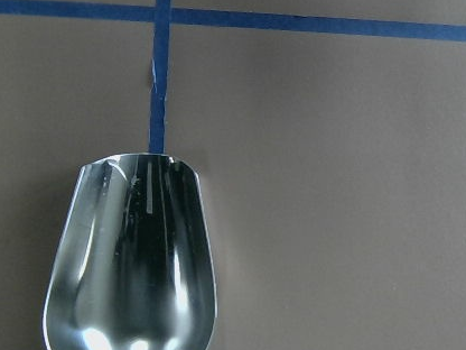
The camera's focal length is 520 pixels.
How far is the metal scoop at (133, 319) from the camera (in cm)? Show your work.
True span ~ 9.8 cm
Opposite edges: (46, 300), (210, 336)
Apparent span = sqrt((210 - 46)**2 + (336 - 300)**2) = 168 px
Distance from the camera = focal length * true span / apparent span = 520 * 9.8 / 168 = 30.3 cm
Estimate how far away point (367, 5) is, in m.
0.342
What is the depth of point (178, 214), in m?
0.324
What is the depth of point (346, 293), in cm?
34.9
